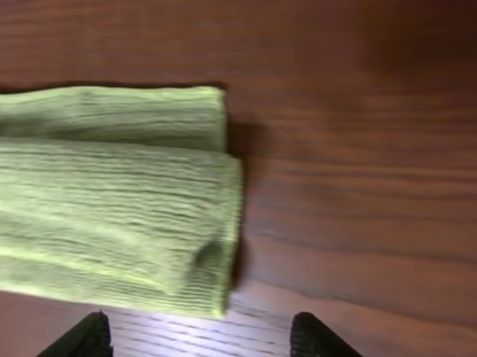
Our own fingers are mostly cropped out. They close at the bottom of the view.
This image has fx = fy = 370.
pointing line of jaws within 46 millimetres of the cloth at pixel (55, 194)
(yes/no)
No

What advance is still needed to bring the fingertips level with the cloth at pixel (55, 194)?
104 millimetres ahead.

